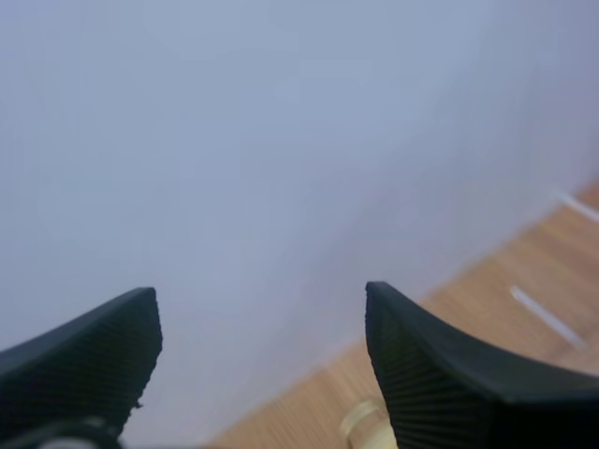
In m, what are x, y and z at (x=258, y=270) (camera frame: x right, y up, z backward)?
(-0.042, -0.042, -0.324)

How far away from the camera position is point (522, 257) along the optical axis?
48.3cm

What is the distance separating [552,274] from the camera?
0.455m

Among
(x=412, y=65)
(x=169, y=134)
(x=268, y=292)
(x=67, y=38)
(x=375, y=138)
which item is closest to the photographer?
(x=67, y=38)

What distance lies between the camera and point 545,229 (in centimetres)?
50.2

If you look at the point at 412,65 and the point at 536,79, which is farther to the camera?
the point at 536,79

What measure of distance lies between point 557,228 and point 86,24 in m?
0.565

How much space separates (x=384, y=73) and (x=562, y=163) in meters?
0.340

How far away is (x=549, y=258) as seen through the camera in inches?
18.50

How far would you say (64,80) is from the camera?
0.182 metres

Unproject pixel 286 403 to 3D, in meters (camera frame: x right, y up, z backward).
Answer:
(-0.024, -0.221, -0.443)

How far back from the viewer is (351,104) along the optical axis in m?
0.273

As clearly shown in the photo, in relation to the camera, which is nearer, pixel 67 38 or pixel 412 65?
pixel 67 38

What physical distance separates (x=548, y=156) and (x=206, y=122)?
0.423 m

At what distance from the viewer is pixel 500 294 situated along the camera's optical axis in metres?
0.458

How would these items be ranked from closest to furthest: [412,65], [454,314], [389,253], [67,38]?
[67,38]
[412,65]
[389,253]
[454,314]

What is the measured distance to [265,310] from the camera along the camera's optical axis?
0.355m

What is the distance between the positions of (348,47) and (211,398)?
1.211ft

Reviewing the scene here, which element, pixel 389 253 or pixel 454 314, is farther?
pixel 454 314

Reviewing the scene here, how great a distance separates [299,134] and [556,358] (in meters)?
0.368

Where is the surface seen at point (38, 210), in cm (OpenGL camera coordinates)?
(-15.7, 0.7, -21.1)

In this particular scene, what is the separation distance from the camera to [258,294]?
340mm

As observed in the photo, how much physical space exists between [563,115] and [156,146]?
439mm
